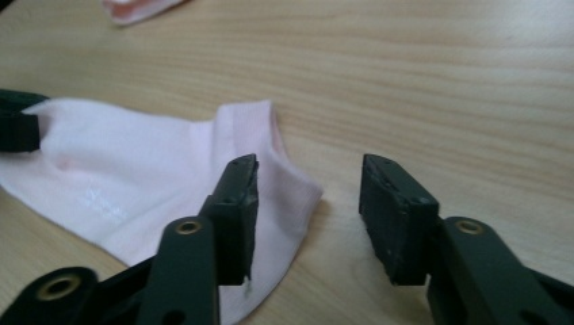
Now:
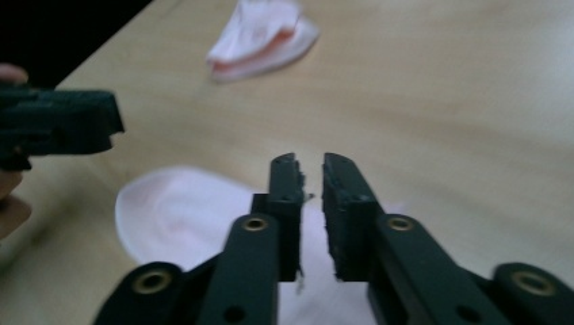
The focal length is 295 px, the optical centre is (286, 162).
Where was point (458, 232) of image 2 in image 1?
[330, 115]
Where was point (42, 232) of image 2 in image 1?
out of view
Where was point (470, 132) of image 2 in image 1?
[349, 30]
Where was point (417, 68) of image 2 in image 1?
out of view
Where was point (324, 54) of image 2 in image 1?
out of view
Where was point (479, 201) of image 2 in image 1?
[351, 86]
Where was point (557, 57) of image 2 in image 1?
out of view
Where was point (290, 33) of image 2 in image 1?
out of view
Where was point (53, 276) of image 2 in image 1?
out of view
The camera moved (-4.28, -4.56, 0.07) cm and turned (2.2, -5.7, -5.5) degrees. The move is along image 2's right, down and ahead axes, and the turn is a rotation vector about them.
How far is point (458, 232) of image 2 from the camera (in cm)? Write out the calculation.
Same point in image 1: (330, 115)
Lens distortion: small
Without the rotation = (330, 115) rotated by (-2.2, 5.7, 5.5) degrees = (364, 132)
Shift in y = 132 - 232 = -100 px
Pixels from centre = 132 - 162 = -30 px
Depth = (focal length * move down - pixels from centre * move ahead) / shift = (295 * (-4.56) - (-30) * 0.07) / (-100) = (-1345.2 - (-2.1)) / (-100) = -1343.1 / (-100) = 13.4 cm
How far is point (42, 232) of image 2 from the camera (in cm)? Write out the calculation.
Same point in image 1: out of view, so can't triangulate
Estimated depth: about 23.5 cm
